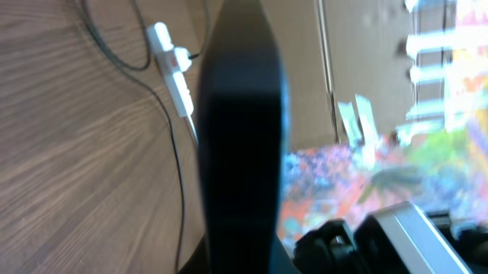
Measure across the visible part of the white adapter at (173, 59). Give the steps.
Actual span: about 20.1 cm
Edge pixels: (158, 22), (193, 108)
Apparent span = sqrt((193 - 158)^2 + (108 - 22)^2) = 93 px
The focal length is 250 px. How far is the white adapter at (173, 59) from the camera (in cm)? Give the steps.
Depth = focal length * actual span / apparent span = 250 * 20.1 / 93 = 54.0 cm
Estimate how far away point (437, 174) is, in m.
1.076
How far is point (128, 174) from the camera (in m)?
0.360
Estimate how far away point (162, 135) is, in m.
0.482
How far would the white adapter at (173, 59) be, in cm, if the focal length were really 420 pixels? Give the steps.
Depth = focal length * actual span / apparent span = 420 * 20.1 / 93 = 90.8 cm
